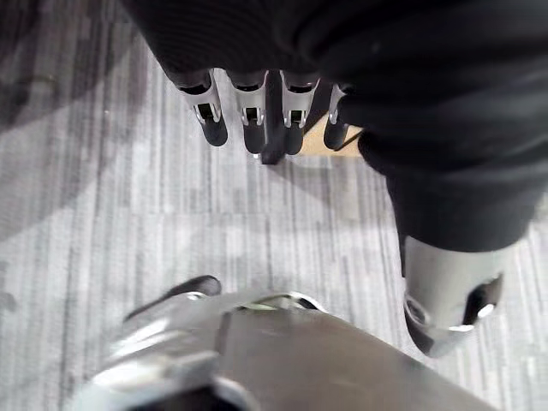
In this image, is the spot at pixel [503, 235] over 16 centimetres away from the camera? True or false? False
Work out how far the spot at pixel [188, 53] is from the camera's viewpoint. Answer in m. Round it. 0.08
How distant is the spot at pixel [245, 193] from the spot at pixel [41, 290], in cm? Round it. 44
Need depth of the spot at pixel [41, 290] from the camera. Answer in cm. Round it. 50
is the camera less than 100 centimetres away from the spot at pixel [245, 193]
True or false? True
